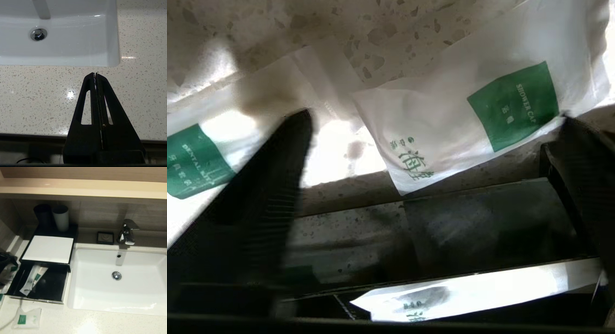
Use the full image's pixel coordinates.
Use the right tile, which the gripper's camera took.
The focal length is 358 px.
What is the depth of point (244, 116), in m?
0.13
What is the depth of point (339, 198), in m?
0.17
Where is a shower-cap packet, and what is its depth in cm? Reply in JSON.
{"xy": [495, 101], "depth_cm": 11.8}
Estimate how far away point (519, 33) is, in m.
0.11
